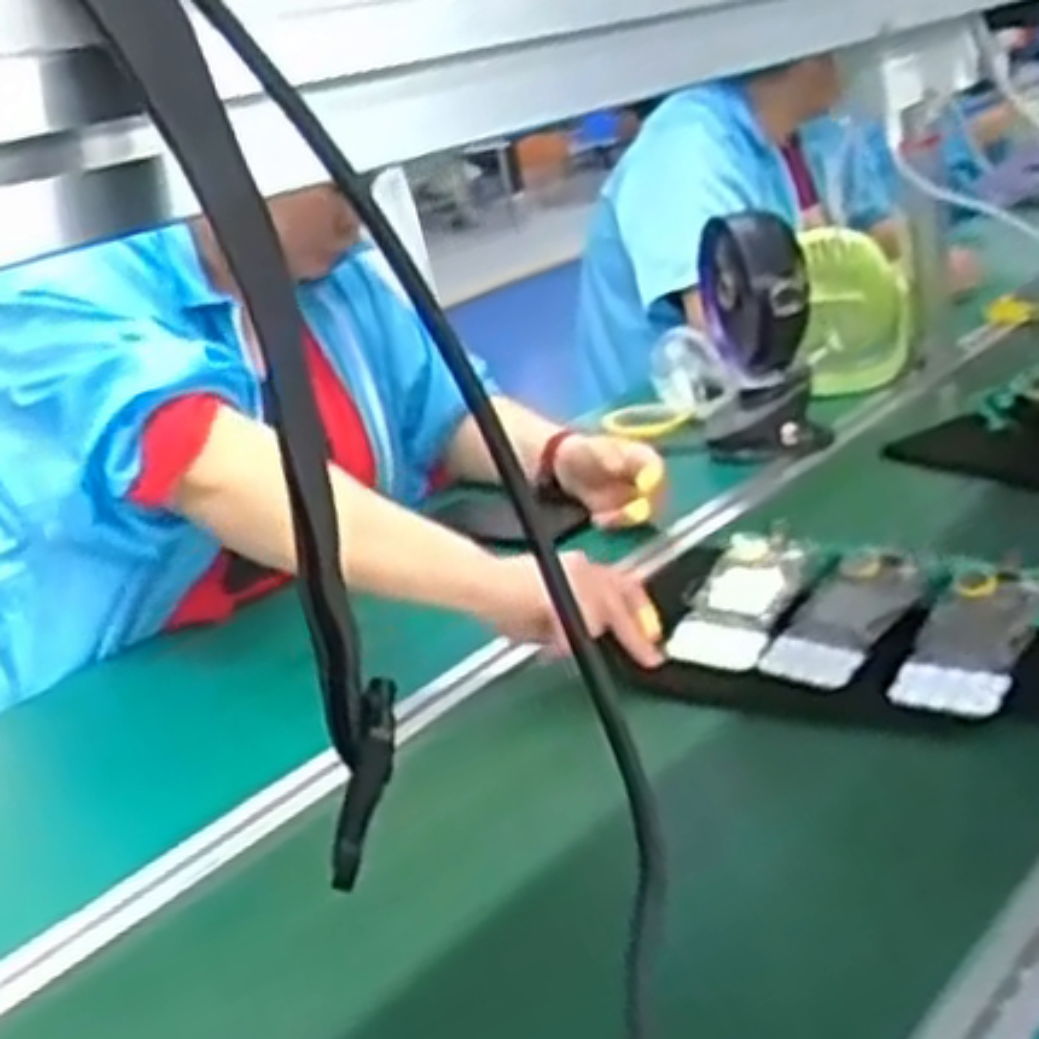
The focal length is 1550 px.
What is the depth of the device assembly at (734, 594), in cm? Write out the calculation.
Opposite edges: (785, 536), (699, 667)
Physical span ≈ 11.6 cm
Span in pixels = √((785 - 699)² + (667 - 536)²) = 157 px
Distance from the camera = focal length × physical span / span in pixels = 1550 × 11.6 / 157 = 114.5 cm
